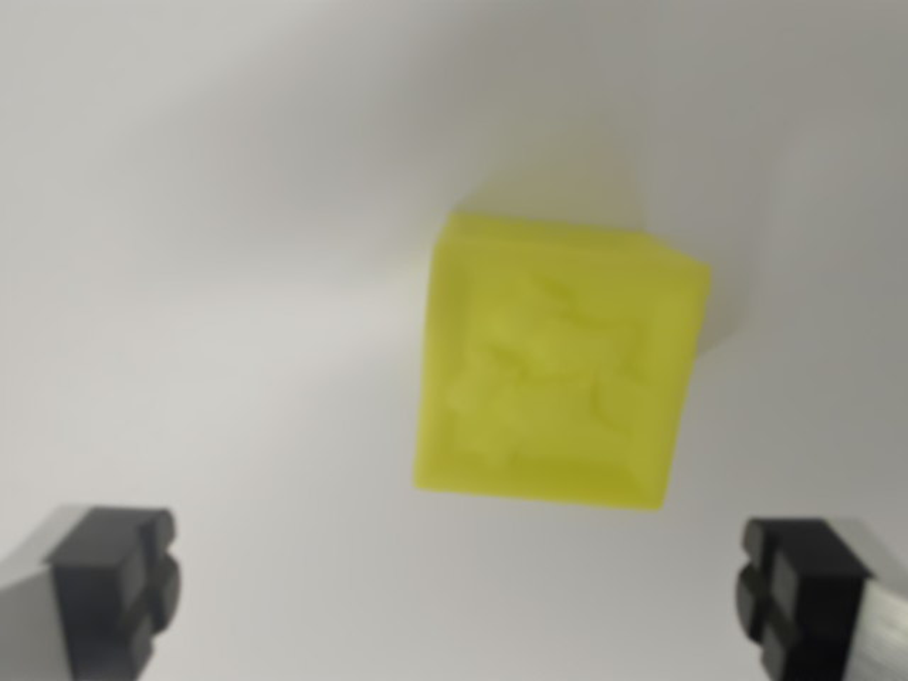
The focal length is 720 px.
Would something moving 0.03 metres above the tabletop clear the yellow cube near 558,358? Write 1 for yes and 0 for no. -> 0
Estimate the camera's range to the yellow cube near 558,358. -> 0.16 metres
